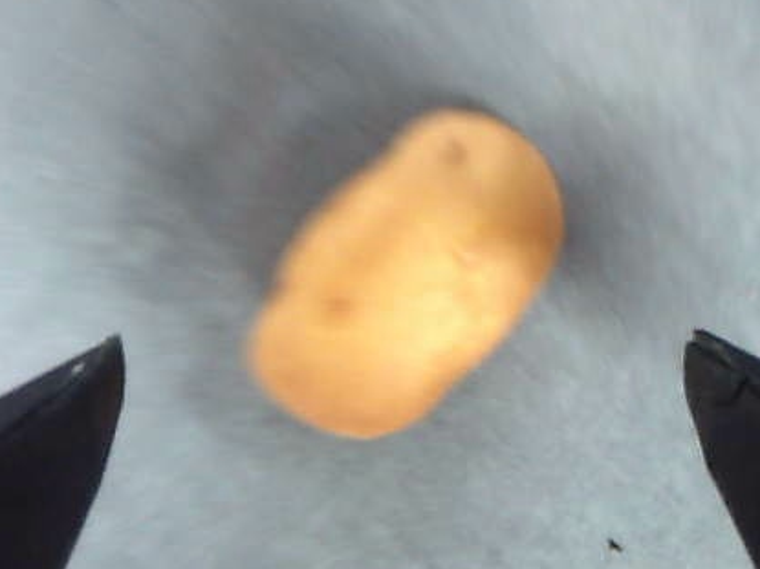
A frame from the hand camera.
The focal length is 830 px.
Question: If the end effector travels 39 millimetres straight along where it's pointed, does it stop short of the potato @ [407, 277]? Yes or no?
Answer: Yes.

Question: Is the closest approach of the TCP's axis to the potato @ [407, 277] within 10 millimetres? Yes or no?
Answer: No.

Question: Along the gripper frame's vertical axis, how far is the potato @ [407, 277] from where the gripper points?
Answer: Down by 20 millimetres.

